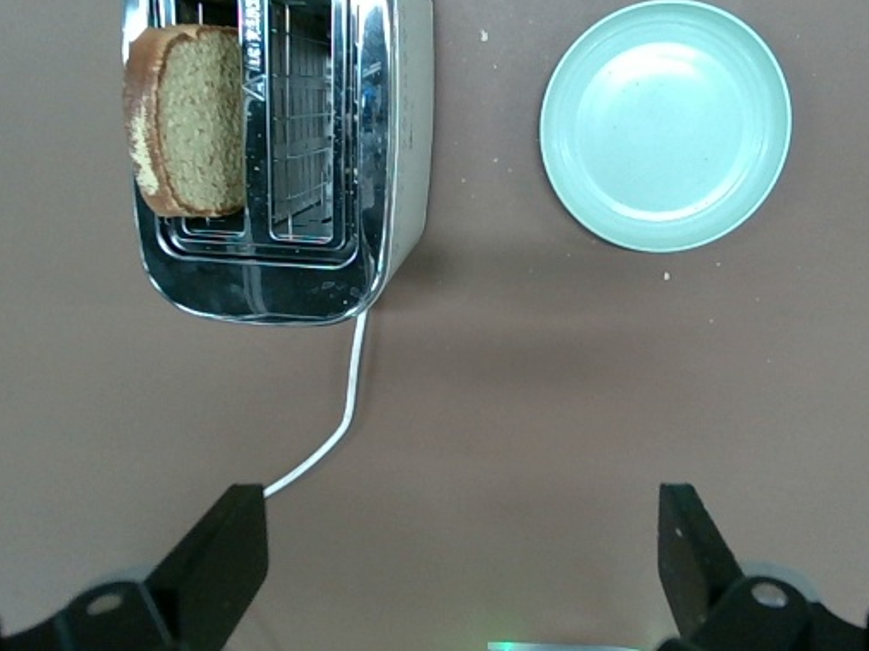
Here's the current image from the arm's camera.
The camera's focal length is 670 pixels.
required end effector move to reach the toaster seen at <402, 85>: 5.1 centimeters left / 13.6 centimeters up / 23.5 centimeters forward
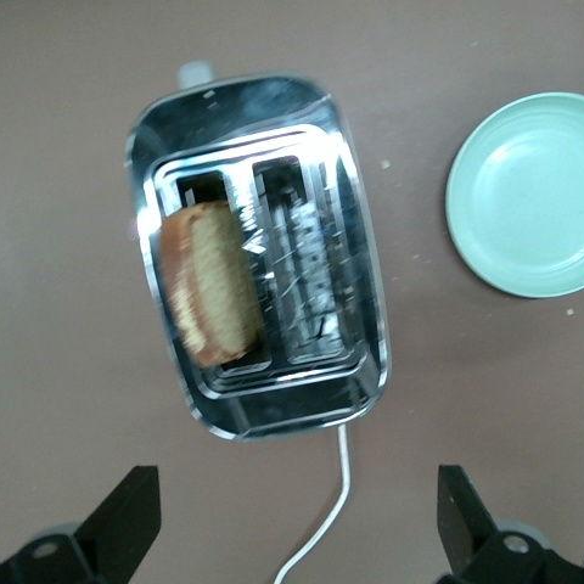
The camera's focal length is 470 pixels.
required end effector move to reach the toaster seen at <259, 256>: 3.8 centimeters left / 7.6 centimeters up / 16.3 centimeters forward
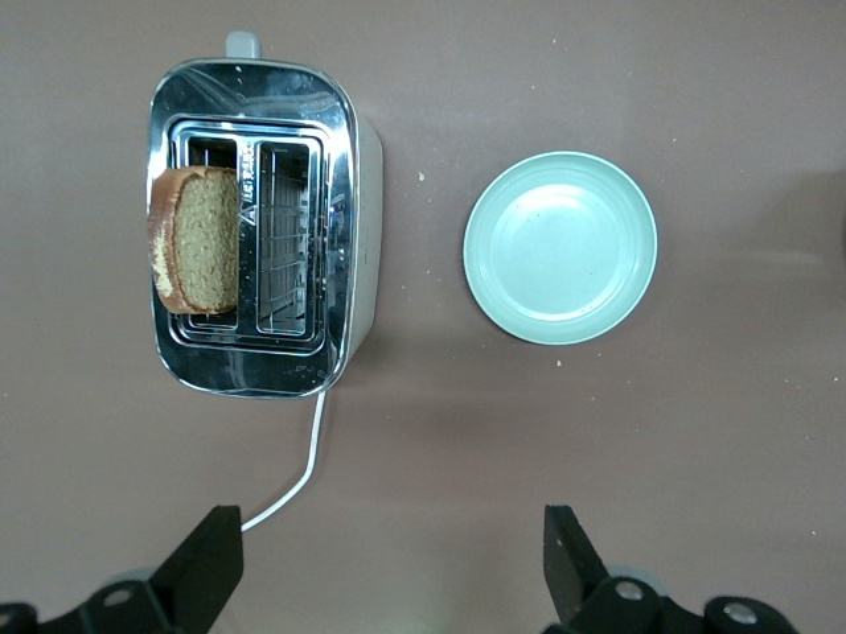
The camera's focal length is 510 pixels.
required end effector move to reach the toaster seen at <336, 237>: 5.6 centimeters left / 10.6 centimeters up / 21.7 centimeters forward
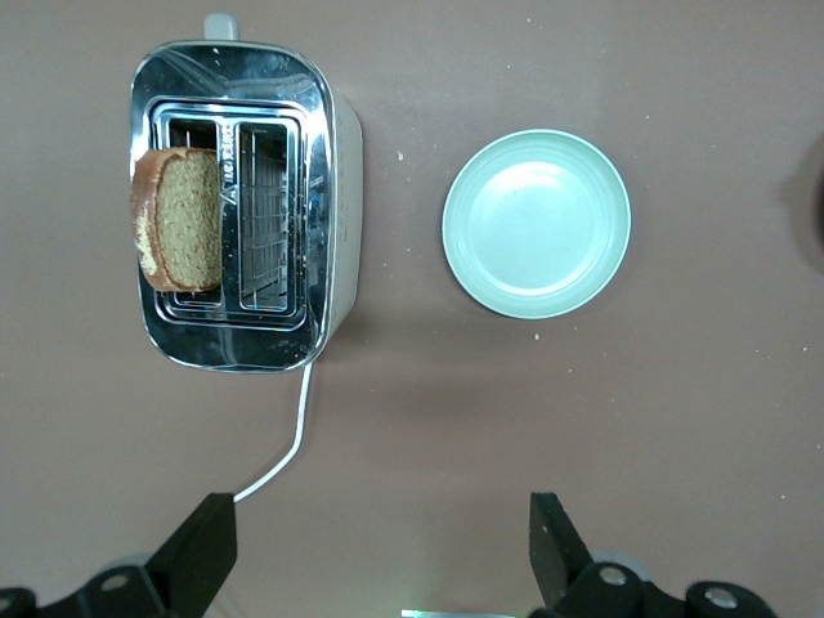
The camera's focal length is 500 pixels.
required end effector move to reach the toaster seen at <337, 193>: 5.0 centimeters left / 13.5 centimeters up / 23.0 centimeters forward
